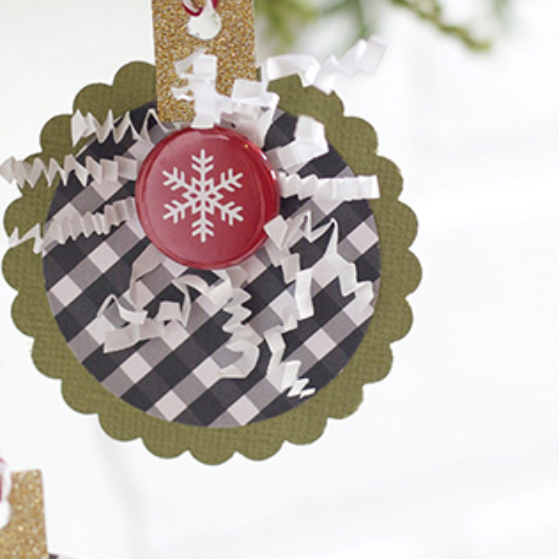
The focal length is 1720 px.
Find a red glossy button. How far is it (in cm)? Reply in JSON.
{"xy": [206, 197], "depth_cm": 30.5}
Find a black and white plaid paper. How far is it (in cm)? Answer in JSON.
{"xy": [206, 340], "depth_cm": 31.4}
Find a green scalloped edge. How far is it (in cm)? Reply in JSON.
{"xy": [252, 434], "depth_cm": 31.5}
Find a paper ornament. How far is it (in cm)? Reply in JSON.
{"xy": [213, 257], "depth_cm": 30.8}
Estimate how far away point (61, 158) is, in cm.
31.2
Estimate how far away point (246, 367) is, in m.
0.314
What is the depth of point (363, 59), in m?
0.300
